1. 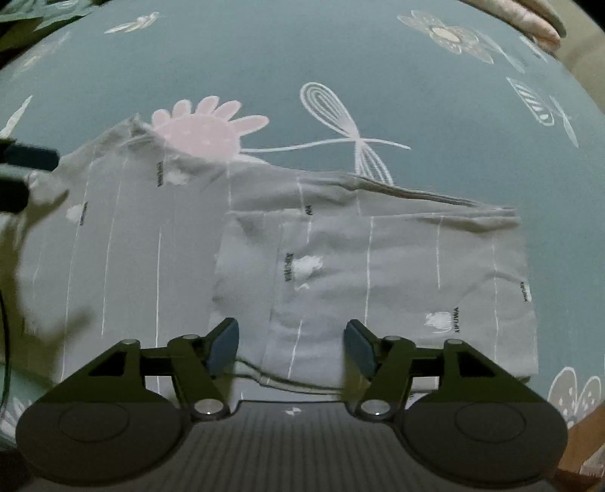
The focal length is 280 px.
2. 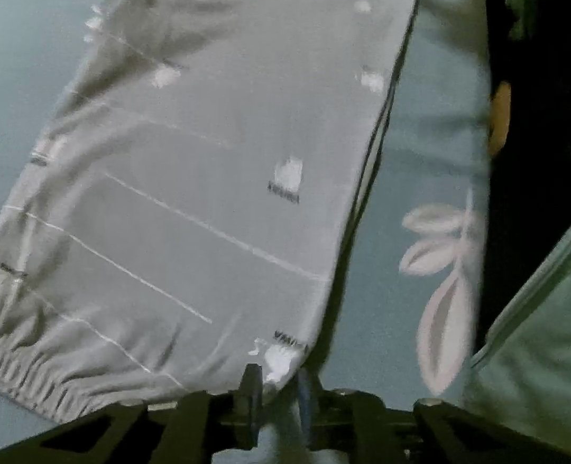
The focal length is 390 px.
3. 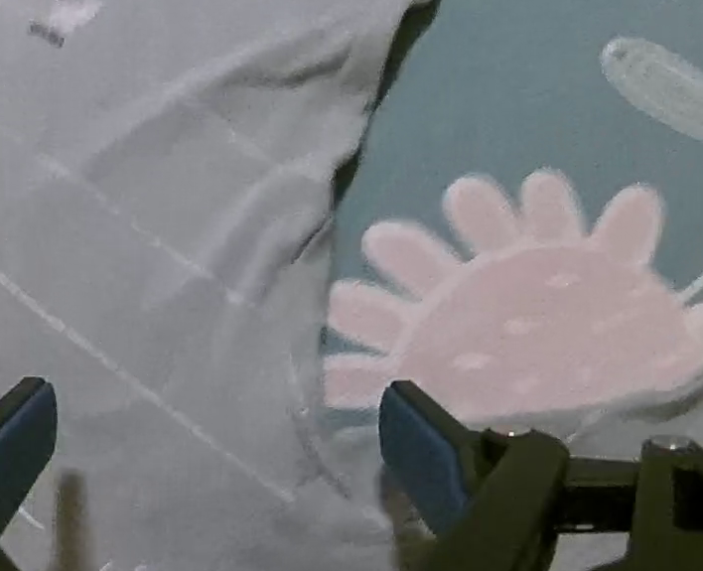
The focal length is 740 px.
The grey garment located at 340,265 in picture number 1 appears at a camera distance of 178 millimetres.
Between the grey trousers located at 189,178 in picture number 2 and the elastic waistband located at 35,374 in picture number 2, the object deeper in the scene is the grey trousers.
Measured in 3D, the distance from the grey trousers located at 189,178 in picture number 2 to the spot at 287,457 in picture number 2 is 163 millimetres.
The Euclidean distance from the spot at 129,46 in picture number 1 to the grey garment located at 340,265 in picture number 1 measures 431 millimetres.
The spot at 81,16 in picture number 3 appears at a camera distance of 244 millimetres.
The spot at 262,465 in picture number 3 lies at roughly 172 millimetres from the camera.
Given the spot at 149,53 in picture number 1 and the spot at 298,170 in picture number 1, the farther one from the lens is the spot at 149,53 in picture number 1.
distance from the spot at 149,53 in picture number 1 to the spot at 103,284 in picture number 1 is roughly 307 millimetres
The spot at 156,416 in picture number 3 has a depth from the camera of 178 millimetres.
